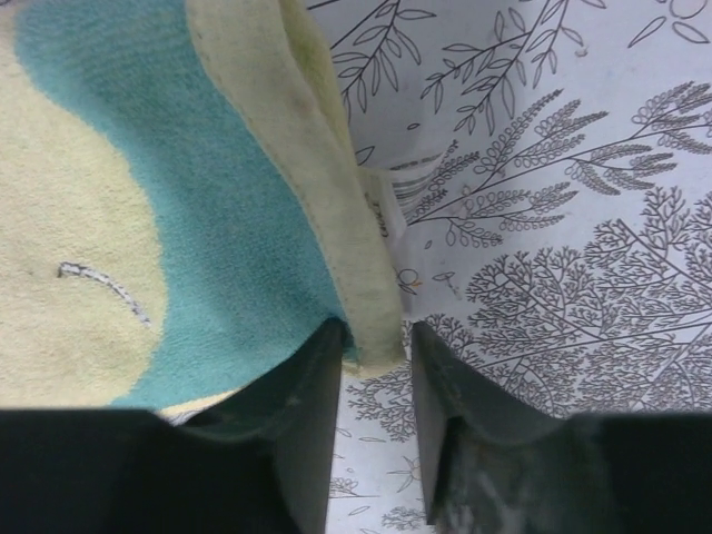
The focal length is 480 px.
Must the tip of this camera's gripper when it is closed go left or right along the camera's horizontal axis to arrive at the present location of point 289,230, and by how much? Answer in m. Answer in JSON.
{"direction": "left", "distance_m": 0.024}

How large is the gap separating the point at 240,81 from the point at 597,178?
9.7 centimetres

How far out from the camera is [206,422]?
0.073 metres

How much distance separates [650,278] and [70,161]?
168 millimetres

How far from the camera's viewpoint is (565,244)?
14.1 centimetres

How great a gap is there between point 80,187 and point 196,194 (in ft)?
0.101

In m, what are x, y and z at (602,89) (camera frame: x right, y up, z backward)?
(0.062, 0.045, -0.119)

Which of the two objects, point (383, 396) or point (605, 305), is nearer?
point (605, 305)

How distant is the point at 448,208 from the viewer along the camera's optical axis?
13.7 centimetres

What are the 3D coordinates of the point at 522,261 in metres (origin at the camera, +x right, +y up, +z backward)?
(0.051, 0.002, -0.145)

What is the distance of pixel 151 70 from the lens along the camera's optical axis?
0.356 feet

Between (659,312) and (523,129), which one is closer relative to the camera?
(523,129)

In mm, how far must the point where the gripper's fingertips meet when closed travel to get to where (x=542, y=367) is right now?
63

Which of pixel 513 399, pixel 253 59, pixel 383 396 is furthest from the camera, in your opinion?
pixel 383 396

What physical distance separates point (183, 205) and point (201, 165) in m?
0.014

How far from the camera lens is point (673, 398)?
0.170m

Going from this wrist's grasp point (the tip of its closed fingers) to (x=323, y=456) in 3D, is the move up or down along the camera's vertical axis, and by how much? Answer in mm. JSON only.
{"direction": "down", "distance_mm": 20}

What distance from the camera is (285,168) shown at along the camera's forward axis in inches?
4.63

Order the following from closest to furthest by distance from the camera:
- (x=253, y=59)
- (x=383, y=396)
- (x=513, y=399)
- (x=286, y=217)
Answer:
(x=513, y=399) → (x=253, y=59) → (x=286, y=217) → (x=383, y=396)

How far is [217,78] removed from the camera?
4.22 inches

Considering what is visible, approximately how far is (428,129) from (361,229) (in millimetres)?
32

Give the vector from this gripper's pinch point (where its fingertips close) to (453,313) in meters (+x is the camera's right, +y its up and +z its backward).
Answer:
(0.025, 0.004, -0.006)

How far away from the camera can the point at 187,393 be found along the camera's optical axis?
16.3 centimetres

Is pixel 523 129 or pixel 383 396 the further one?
pixel 383 396

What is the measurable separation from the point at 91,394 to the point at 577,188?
168mm

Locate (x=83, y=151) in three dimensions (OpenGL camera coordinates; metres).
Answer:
(-0.067, 0.029, -0.122)

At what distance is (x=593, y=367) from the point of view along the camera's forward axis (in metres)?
0.164
